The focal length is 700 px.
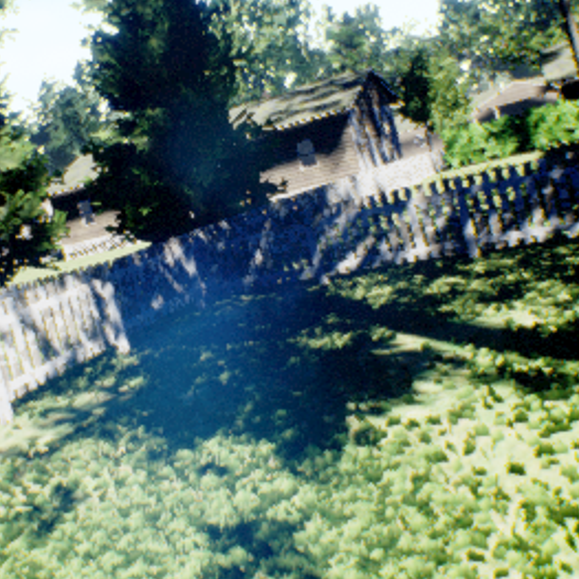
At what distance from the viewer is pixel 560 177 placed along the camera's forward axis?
10877 millimetres

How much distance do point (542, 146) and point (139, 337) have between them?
92.0 feet

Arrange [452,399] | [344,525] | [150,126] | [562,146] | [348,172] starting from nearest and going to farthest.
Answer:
[344,525]
[452,399]
[150,126]
[562,146]
[348,172]

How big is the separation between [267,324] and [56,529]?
558 centimetres

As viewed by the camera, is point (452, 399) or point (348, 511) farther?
point (452, 399)

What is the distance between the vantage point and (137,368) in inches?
380

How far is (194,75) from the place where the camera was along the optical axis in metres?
17.7

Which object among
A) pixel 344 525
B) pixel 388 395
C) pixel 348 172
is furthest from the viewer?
pixel 348 172

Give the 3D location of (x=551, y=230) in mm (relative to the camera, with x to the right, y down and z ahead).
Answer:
(3813, -951, 11098)

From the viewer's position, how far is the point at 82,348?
995 cm

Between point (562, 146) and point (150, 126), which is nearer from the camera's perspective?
point (150, 126)

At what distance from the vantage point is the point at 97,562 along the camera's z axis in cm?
459

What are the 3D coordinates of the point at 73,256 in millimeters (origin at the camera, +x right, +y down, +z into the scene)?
(-14158, -2225, 44174)

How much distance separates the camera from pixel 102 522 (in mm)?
5053

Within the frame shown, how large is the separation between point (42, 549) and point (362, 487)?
7.22 ft

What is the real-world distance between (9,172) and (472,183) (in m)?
15.3

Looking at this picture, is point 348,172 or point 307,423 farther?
point 348,172

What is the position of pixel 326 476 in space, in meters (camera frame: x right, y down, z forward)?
(0.21, 1.26, 5.07)

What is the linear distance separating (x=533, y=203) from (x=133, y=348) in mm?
6515

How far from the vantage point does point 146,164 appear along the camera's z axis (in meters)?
17.6

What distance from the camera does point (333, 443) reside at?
5.55 metres

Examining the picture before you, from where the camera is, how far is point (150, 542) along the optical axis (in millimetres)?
4643

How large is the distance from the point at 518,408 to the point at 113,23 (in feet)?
45.6
